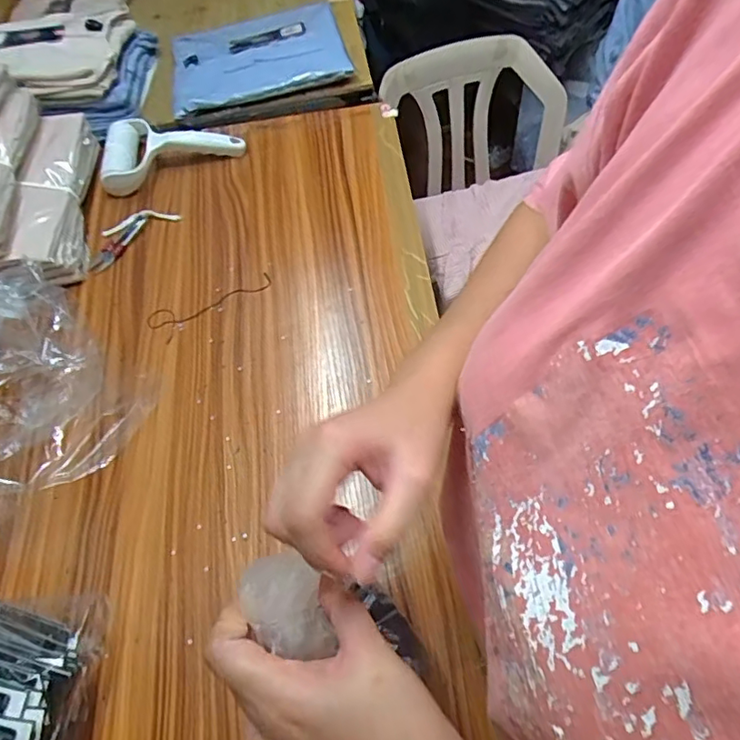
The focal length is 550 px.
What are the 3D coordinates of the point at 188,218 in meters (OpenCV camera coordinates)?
(-0.242, -0.202, 0.727)

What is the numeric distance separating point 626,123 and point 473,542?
252 mm

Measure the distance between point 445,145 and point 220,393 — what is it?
0.812 meters

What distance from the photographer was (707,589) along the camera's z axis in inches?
6.74

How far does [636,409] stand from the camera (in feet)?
0.660

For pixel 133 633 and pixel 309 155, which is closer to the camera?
pixel 133 633

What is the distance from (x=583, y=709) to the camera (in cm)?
19.9

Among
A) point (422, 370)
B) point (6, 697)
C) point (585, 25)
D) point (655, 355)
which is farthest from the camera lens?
point (585, 25)

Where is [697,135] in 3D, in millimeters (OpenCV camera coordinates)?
(110, -78, 183)

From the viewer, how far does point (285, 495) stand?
256 millimetres

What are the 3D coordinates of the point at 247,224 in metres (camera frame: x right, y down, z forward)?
(-0.158, -0.188, 0.704)

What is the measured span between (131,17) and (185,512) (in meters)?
0.799

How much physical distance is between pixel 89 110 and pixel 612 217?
2.610ft

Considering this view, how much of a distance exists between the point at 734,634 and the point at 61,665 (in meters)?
0.427

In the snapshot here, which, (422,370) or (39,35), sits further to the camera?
(39,35)

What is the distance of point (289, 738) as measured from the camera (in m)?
0.235

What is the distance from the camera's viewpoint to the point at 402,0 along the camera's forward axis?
112.8 centimetres

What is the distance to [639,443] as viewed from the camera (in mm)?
200

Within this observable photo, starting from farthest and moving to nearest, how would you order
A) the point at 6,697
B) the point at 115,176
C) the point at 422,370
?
the point at 115,176, the point at 6,697, the point at 422,370

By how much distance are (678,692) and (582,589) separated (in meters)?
0.046

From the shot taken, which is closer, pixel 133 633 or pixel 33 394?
pixel 133 633

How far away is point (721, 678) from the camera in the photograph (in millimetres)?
160

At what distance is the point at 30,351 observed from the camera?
0.552 m
